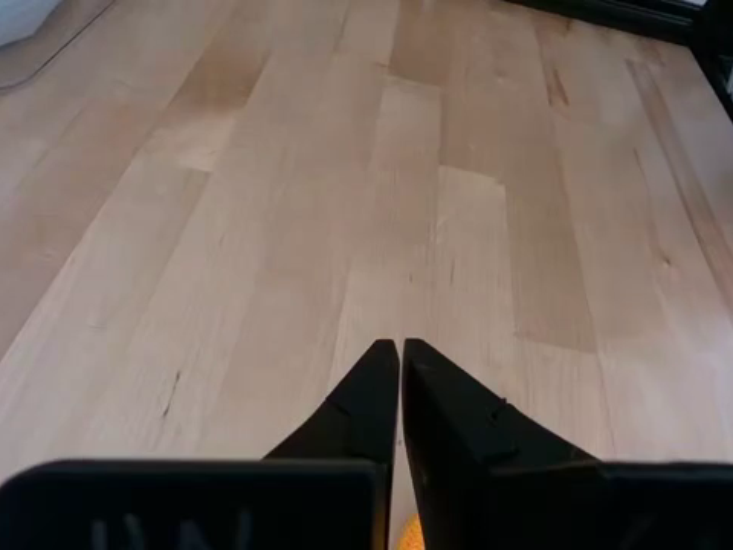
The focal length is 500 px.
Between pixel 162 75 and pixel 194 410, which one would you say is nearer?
pixel 194 410

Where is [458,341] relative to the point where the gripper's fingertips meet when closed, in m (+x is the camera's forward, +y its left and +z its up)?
(0.152, -0.041, -0.015)

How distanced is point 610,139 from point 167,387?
38.7 cm

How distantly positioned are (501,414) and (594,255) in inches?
11.27

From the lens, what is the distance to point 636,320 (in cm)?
29.6

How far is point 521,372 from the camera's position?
0.258 m

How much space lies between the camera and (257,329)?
0.796 feet

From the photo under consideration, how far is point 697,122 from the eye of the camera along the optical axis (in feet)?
1.517

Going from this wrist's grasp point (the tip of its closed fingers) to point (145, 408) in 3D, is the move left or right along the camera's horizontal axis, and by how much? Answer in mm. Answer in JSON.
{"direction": "left", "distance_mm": 103}

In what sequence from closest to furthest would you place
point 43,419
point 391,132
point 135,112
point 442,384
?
point 442,384, point 43,419, point 135,112, point 391,132

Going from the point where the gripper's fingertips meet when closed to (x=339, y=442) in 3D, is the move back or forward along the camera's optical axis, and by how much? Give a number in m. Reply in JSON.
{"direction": "back", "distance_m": 0.048}

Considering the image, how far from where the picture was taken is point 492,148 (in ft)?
1.228

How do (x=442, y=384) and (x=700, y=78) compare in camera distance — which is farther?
(x=700, y=78)

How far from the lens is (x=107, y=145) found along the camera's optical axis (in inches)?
11.76

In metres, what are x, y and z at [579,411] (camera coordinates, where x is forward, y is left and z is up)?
(0.250, -0.107, -0.069)

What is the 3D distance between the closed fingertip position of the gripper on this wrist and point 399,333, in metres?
0.148

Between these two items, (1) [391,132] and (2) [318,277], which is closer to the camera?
(2) [318,277]

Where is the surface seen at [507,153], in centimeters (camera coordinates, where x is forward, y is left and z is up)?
(37.4, -10.6, 9.1)

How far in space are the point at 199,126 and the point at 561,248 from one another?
0.822 feet

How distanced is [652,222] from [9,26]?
45.3 centimetres

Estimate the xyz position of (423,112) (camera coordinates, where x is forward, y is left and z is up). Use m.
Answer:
(0.385, -0.044, 0.126)

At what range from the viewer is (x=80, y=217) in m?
0.262

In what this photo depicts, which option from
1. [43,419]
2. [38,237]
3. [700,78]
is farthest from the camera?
[700,78]

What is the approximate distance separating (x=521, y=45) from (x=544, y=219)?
0.811 ft

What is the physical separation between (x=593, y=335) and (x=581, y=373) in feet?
0.095

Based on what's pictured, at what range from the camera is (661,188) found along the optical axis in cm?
38.6

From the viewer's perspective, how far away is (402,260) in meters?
0.289
